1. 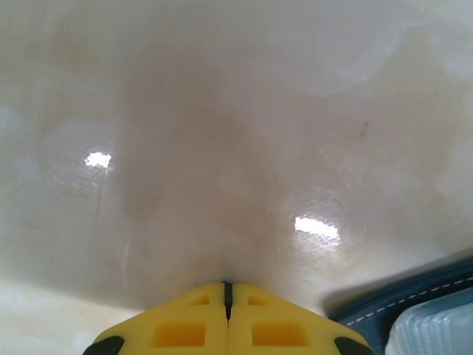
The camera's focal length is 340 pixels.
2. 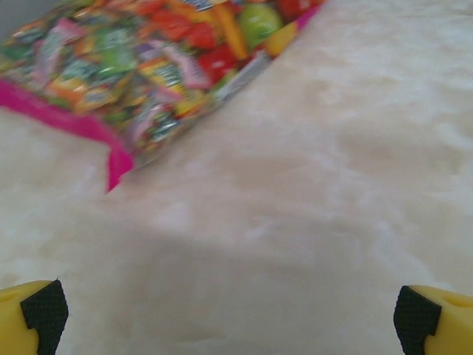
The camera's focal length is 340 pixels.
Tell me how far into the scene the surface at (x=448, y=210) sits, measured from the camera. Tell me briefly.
The camera depth at the surface at (x=448, y=210) is 0.182 m.
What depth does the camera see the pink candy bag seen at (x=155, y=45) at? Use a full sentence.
The distance between the camera and the pink candy bag seen at (x=155, y=45) comes out to 0.216 m.
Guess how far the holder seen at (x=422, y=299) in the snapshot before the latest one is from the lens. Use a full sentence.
The holder seen at (x=422, y=299) in the snapshot before the latest one lies at roughly 0.090 m from the camera.
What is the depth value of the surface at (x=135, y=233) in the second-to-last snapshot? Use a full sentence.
The depth of the surface at (x=135, y=233) in the second-to-last snapshot is 0.082 m.
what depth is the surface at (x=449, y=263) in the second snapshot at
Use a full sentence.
The camera depth at the surface at (x=449, y=263) in the second snapshot is 0.165 m.
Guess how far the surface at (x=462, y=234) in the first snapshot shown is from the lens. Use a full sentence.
From where the picture was taken, the surface at (x=462, y=234) in the first snapshot shown is about 0.088 m away.
